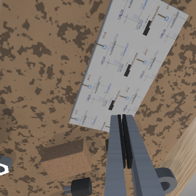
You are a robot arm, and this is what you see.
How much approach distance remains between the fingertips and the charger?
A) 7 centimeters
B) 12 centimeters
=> A
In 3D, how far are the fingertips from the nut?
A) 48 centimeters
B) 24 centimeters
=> B
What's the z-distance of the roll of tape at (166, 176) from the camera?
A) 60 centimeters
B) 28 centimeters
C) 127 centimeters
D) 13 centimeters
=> B
